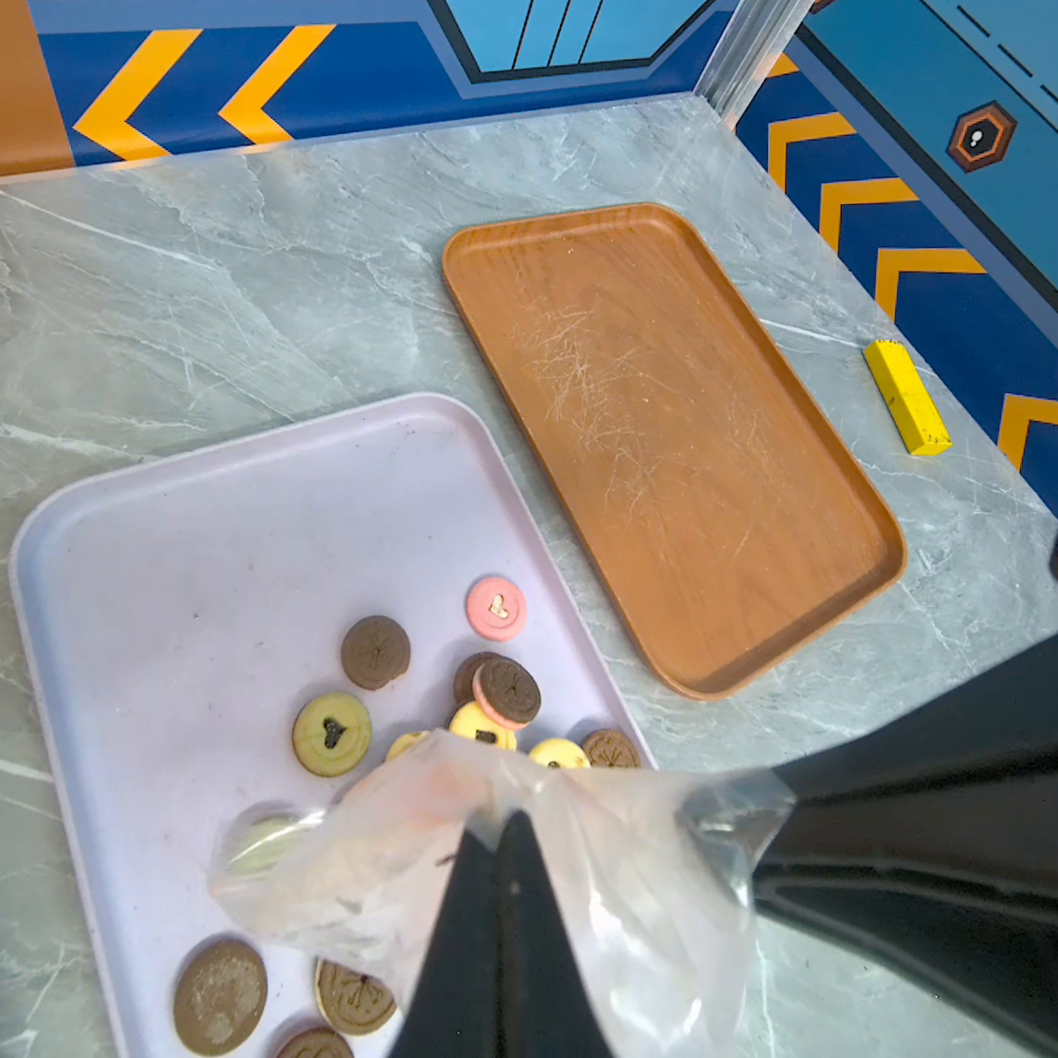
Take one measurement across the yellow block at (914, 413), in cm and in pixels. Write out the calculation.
Physical size ≈ 9.2 cm
Edge pixels: (880, 341), (934, 454)
Apparent size = √((934 − 880)² + (454 − 341)²) = 125 px
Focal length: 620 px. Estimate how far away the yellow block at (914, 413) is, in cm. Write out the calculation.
Depth = focal length × physical size / apparent size = 620 × 9.2 / 125 = 45.6 cm
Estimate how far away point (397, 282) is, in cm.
38.5
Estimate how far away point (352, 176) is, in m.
0.413
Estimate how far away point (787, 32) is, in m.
0.578
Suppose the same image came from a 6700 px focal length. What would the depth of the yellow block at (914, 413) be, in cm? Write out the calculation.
Depth = focal length × physical size / apparent size = 6700 × 9.2 / 125 = 493.1 cm
